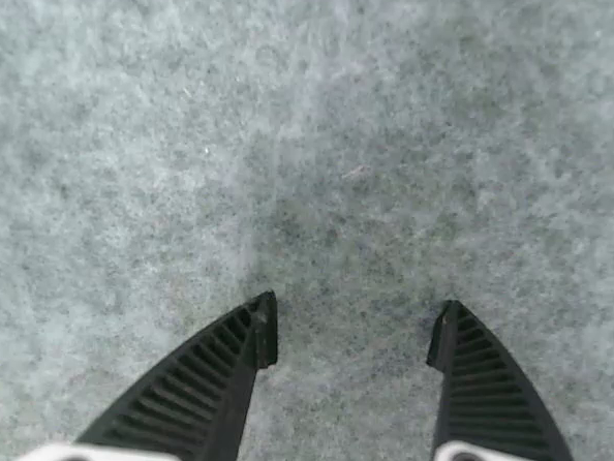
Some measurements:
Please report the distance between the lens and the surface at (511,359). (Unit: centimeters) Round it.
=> 9
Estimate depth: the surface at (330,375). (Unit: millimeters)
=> 126
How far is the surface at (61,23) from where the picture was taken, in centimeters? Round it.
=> 12
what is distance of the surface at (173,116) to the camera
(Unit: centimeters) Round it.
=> 12
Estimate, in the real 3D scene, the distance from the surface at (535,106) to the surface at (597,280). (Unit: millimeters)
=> 47
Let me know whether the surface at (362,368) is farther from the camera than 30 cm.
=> No
